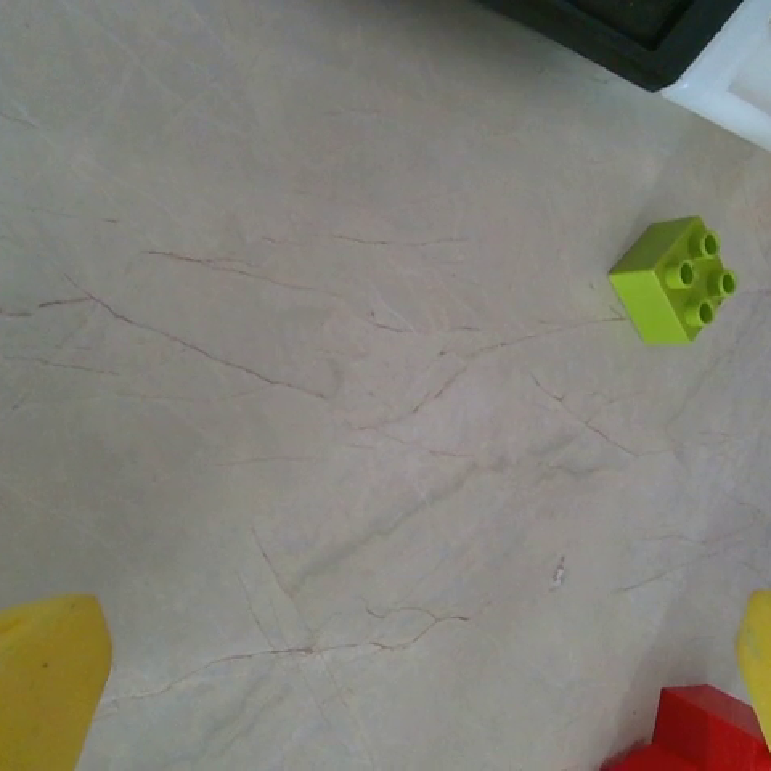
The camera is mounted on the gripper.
**Should a planner that only sees the right half of the picture be able to grasp the black container @ (644, 40)?**
Yes.

**Which half of the photo could be discarded by mistake without losing the red lego @ (705, 730), left or right?**
Left.

